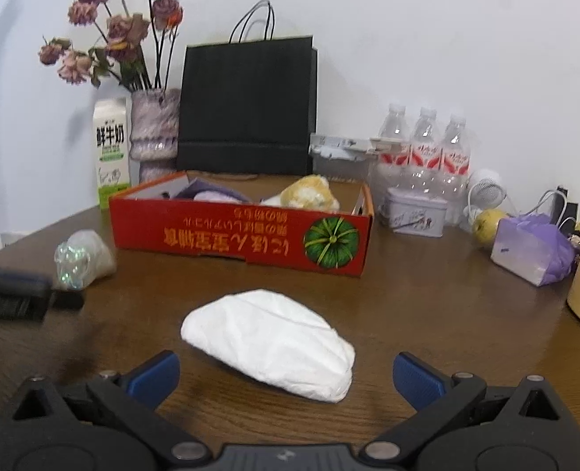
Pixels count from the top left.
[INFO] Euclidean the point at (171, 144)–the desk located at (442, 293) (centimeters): 54.8
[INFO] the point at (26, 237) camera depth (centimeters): 45.4
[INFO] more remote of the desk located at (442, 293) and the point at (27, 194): point at (27, 194)
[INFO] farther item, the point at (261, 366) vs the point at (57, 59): point at (57, 59)
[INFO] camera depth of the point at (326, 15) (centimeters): 57.3
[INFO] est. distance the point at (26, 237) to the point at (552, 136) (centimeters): 107.3
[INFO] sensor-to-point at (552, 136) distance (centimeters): 53.1
